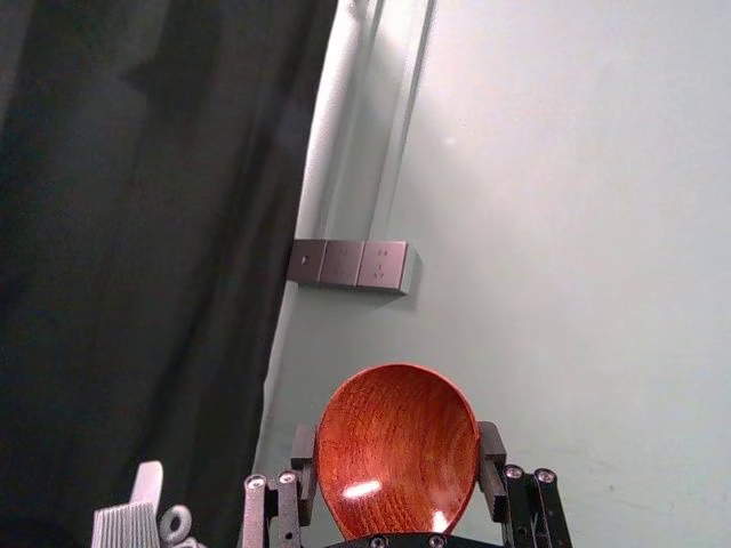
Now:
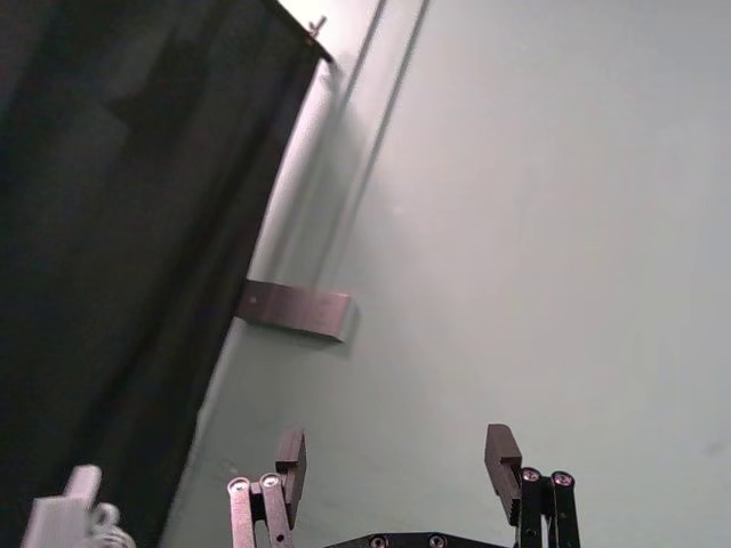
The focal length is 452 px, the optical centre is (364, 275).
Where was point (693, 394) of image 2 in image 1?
out of view
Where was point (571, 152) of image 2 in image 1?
[657, 39]
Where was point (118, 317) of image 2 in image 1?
[168, 294]
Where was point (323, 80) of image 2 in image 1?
[349, 10]
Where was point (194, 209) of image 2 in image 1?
[229, 170]
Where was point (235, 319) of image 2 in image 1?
[288, 282]
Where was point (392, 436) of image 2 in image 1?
[474, 390]
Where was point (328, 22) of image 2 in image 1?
out of view
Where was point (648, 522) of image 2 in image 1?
out of view
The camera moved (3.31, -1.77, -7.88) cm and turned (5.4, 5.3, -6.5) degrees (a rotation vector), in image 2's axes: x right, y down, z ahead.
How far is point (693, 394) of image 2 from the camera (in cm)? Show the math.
In image 1: out of view, so can't triangulate
Depth by eye ≈ 62.1 cm
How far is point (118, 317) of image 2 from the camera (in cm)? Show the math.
In image 1: (168, 294)
Lens distortion: small
Corrected for the turn = (168, 294) rotated by (-5.4, -5.3, 6.5) degrees = (111, 313)
Parallax in x = 111 − 118 = -7 px, too small to triangulate
Depth by eye ≈ 83.9 cm
